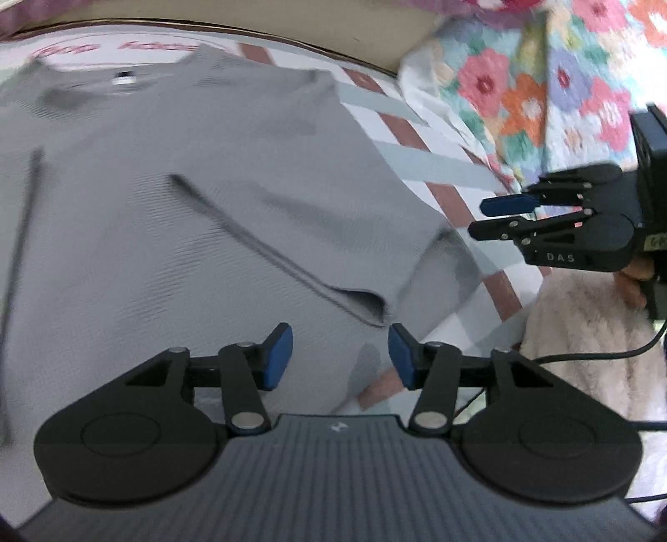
What is the depth value of the spot at pixel column 225, row 324? The depth of the spot at pixel column 225, row 324 is 15.4 cm.
The spot at pixel column 525, row 173 — depth? The distance from the camera to the spot at pixel column 525, row 173 is 55.9 cm.
How far does the spot at pixel column 483, row 284 lie from the point of view of this shot? By my estimate, the spot at pixel column 483, row 284 is 30.4 cm from the camera.
Less than 4 cm from the camera: is that where the spot at pixel column 445, row 376 is? No
Which object has the greater depth, the spot at pixel column 245, row 513 or the spot at pixel column 355, row 327? Measured from the camera, the farther of the spot at pixel column 245, row 513 and the spot at pixel column 355, row 327 is the spot at pixel column 355, row 327.
From this vantage point, how far off is the spot at pixel column 240, row 89? The camera sees the spot at pixel column 240, row 89 at a depth of 26.4 cm.
Estimate the distance that separates the spot at pixel column 525, row 173 and the spot at pixel column 225, row 324. distance from the spot at pixel column 525, row 173 to the spot at pixel column 225, row 324 is roughly 64.6 cm
